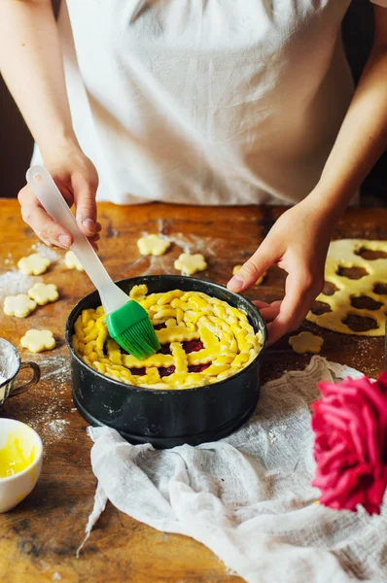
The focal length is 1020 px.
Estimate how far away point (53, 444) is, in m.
0.943
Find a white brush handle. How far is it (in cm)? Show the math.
Location: (81, 242)
Opposite edges: (32, 166), (118, 308)
Size in pixels = √((118 - 32)² + (308 - 166)²) = 166 px
True size ≈ 16.3 cm
Depth = focal length · true size / size in pixels = 1020 · 16.3 / 166 = 100.2 cm
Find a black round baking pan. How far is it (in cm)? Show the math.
Location: (167, 403)
Opposite edges: (74, 392), (259, 376)
Size in pixels = √((259 - 74)² + (392 - 376)²) = 186 px
True size ≈ 17.0 cm
Depth = focal length · true size / size in pixels = 1020 · 17.0 / 186 = 93.2 cm
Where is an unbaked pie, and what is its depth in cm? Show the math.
Location: (181, 339)
Opposite edges: (74, 345), (263, 339)
Size in pixels = √((263 - 74)² + (345 - 339)²) = 189 px
True size ≈ 18.4 cm
Depth = focal length · true size / size in pixels = 1020 · 18.4 / 189 = 99.3 cm
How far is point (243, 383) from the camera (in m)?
0.939
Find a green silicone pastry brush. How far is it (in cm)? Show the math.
Location: (110, 294)
Opposite edges: (32, 166), (149, 355)
Size in pixels = √((149 - 32)² + (355 - 166)²) = 222 px
True size ≈ 21.5 cm
Depth = focal length · true size / size in pixels = 1020 · 21.5 / 222 = 98.8 cm
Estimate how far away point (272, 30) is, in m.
1.106
